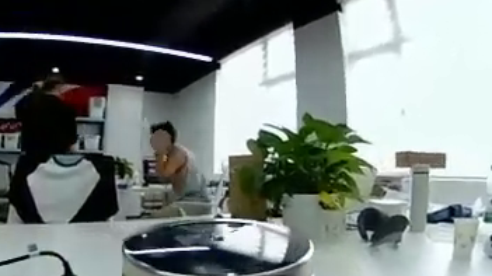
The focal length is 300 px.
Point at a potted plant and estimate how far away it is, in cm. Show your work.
Position in the image: (313, 166)
Edge pixels: (283, 212), (328, 122)
Apparent size = sqrt((328 - 283)^2 + (212 - 122)^2) = 101 px
Real size ≈ 29.3 cm
Depth = focal length * real size / apparent size = 300 * 29.3 / 101 = 87.0 cm
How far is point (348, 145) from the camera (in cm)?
80.2
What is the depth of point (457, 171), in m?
1.615
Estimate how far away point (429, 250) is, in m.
0.591
